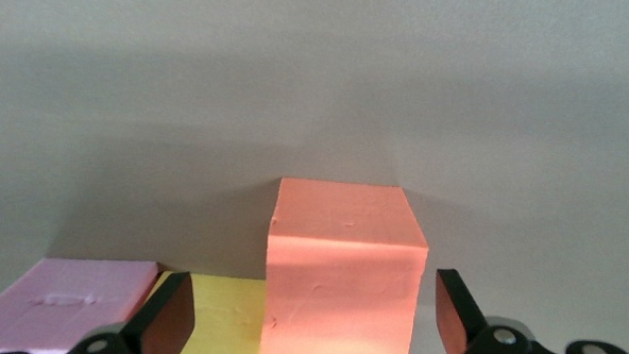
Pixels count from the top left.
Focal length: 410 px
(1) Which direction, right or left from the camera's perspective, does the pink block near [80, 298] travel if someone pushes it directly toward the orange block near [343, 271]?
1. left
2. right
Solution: 2
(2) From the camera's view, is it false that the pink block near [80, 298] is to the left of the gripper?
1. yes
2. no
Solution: 2
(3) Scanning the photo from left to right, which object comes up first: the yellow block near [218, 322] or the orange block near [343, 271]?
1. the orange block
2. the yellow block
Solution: 2
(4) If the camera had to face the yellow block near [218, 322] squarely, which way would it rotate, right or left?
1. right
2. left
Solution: 2
